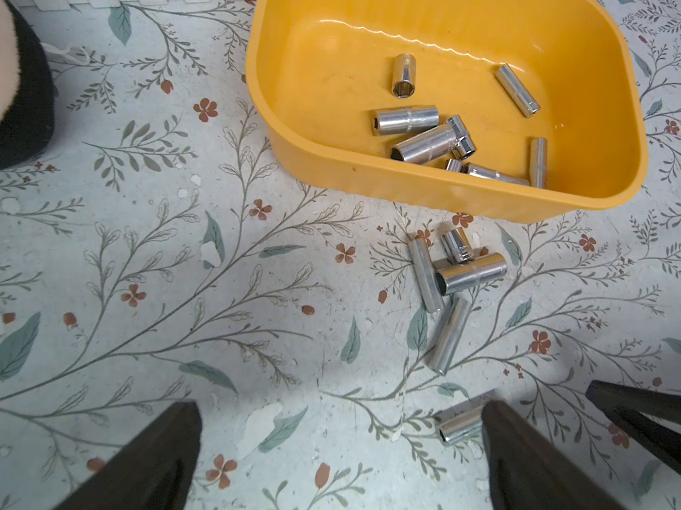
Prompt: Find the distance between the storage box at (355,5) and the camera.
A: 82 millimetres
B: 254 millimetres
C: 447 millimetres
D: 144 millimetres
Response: B

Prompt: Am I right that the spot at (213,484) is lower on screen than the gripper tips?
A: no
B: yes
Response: B

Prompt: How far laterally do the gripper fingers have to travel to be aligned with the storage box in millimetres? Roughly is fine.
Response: right by 5 millimetres

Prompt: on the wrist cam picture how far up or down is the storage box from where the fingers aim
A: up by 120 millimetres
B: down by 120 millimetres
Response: A

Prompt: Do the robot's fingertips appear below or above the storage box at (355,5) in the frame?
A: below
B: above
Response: A

